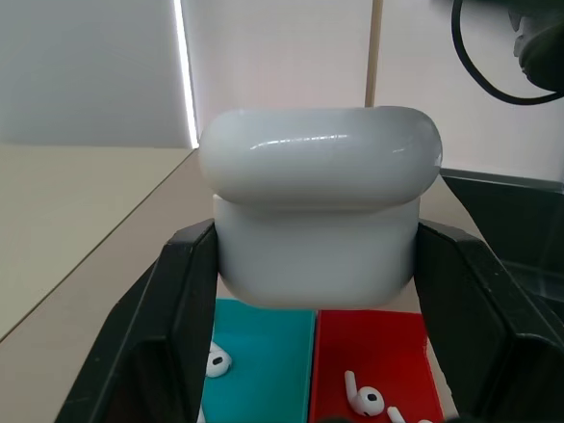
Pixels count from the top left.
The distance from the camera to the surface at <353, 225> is 3.4 inches.
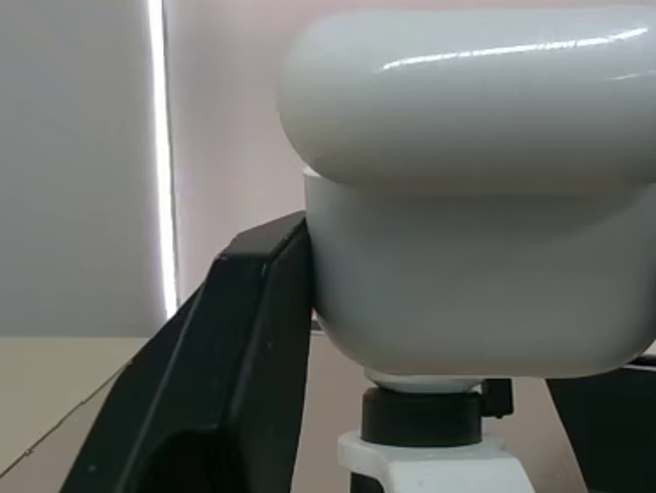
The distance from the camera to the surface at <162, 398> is 2.6 inches.
